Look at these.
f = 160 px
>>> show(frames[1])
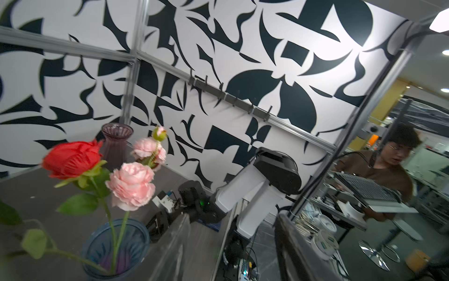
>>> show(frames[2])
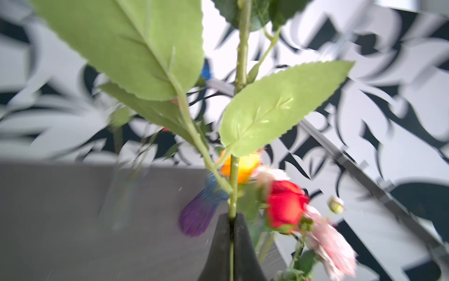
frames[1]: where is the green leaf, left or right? Left.
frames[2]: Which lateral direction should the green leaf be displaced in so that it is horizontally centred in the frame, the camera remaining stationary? Left.
